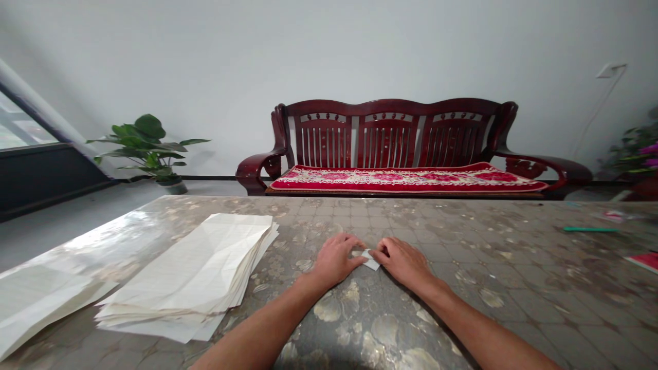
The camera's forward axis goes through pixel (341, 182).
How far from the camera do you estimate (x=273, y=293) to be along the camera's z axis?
300mm

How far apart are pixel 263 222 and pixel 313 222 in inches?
5.36

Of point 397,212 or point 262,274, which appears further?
point 397,212

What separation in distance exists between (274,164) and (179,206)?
2.081 feet

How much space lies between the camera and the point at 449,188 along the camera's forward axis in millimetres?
915

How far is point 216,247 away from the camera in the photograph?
1.237ft

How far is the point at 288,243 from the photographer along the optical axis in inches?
16.16

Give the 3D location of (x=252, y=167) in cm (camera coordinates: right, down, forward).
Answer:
(-48.7, -11.2, 88.3)

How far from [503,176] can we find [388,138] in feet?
2.783

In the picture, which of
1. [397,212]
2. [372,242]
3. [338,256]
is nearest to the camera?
[338,256]

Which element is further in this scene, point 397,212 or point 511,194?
point 511,194

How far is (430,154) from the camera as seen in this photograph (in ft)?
4.280

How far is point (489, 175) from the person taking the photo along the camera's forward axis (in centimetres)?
114.0

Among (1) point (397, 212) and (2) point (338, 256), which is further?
(1) point (397, 212)

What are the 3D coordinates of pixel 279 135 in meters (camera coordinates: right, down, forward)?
(-0.491, -0.490, 1.273)

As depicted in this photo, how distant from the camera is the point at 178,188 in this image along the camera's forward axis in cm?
153.1

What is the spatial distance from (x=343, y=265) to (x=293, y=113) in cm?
135.4

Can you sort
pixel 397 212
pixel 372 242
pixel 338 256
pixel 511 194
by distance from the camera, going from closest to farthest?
1. pixel 338 256
2. pixel 372 242
3. pixel 397 212
4. pixel 511 194

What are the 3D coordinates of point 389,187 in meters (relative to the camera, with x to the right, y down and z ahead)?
(0.275, 0.037, 0.924)

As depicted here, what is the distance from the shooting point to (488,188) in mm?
919

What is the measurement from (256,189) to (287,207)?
0.491 m

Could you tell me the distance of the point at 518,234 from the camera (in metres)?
0.440

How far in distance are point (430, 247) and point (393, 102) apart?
1.230 metres
